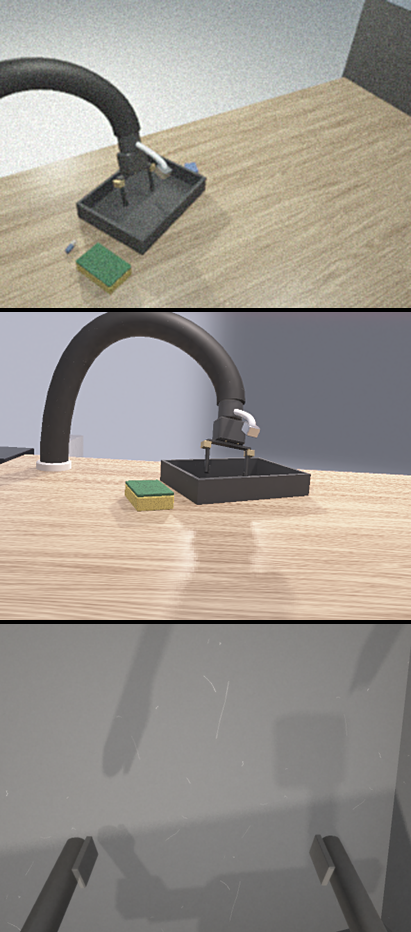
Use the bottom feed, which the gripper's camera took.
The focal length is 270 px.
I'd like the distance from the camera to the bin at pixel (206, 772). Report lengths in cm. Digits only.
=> 14.2
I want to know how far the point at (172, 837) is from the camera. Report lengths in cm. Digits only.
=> 14.8
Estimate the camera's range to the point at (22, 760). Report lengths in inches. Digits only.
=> 4.9
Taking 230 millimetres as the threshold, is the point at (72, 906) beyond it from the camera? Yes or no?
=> no
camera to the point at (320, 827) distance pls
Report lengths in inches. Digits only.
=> 6.5
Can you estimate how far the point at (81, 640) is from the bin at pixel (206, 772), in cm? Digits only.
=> 8.1
